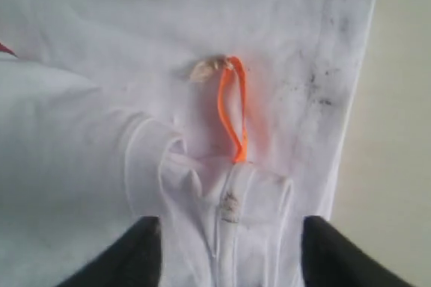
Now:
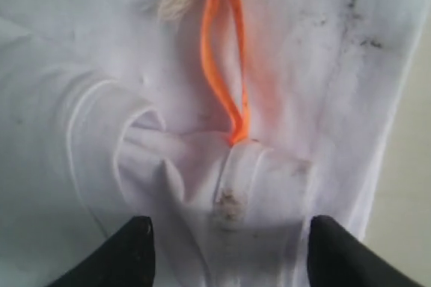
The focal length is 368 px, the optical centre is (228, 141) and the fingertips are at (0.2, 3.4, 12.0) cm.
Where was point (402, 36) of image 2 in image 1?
[343, 99]
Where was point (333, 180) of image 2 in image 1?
[304, 190]
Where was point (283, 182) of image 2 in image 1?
[268, 189]
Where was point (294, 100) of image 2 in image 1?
[277, 136]
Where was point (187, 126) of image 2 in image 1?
[202, 152]
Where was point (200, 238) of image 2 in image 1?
[209, 229]
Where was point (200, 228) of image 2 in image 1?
[209, 221]
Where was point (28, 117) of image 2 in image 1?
[96, 140]
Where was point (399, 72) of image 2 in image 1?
[342, 120]
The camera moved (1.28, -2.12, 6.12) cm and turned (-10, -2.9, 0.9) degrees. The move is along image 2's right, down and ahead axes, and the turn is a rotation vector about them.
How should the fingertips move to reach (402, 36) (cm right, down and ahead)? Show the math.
Same point in image 1: (343, 99)
Lens distortion: small
Without the rotation = (343, 99) rotated by (10, 2.9, -0.9) degrees = (367, 28)
Shift in x = 367 - 402 = -35 px
Pixels from centre = 367 - 228 = 139 px
Depth = (focal length * move right - pixels from centre * move ahead) / shift = (368 * 1.28 - 139 * 6.12) / (-35) = (471.04 - 850.68) / (-35) = -379.64 / (-35) = 10.8 cm
Right of the camera = (x - centre x) * depth / focal length = (402 - 228) * 10.8 / 368 = 5.1 cm
Down from the camera = (y - centre y) * depth / focal length = (36 - 141) * 10.8 / 368 = -3.1 cm
Offset = (right, down, depth) - fingertips = (5.1, -3.1, 10.8) - (0.2, 3.4, 12.0) = (4.9, -6.5, -1.2) cm
Between the fingers? no
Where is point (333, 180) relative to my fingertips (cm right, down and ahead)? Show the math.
Same point in image 1: (304, 190)
Lens distortion: small
Without the rotation = (304, 190) rotated by (10, 2.9, -0.9) degrees = (323, 124)
Shift in y = 124 - 180 = -56 px
Pixels from centre = 124 - 141 = -17 px
Depth = (focal length * move down - pixels from centre * move ahead) / shift = (368 * (-2.12) - (-17) * 6.12) / (-56) = (-780.16 - (-104.04)) / (-56) = -676.12 / (-56) = 12.1 cm
Right of the camera = (x - centre x) * depth / focal length = (333 - 228) * 12.1 / 368 = 3.5 cm
Down from the camera = (y - centre y) * depth / focal length = (180 - 141) * 12.1 / 368 = 1.3 cm
Offset = (right, down, depth) - fingertips = (3.5, 1.3, 12.1) - (0.2, 3.4, 12.0) = (3.3, -2.1, 0.1) cm
Between the fingers? no
